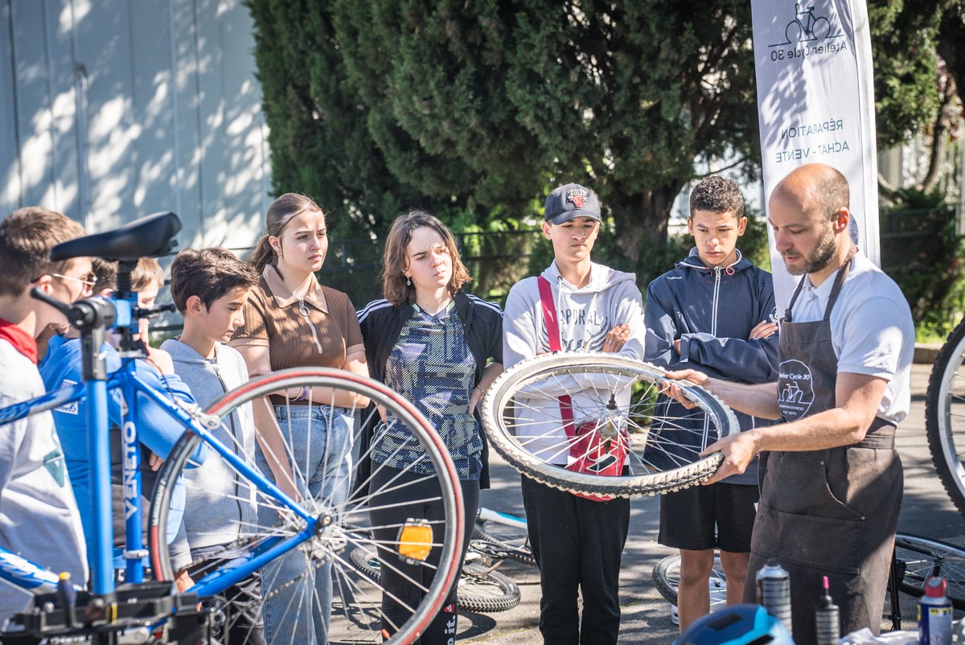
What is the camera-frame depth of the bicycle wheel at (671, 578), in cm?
482.0
